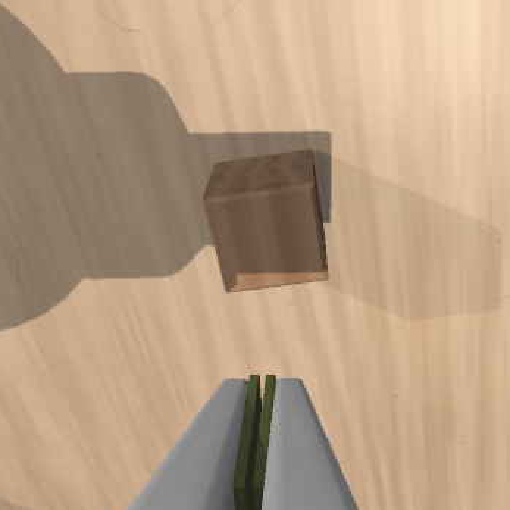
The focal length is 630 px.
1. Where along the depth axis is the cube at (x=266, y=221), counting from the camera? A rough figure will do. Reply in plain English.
The estimated depth of the cube at (x=266, y=221) from the camera is 150 mm.
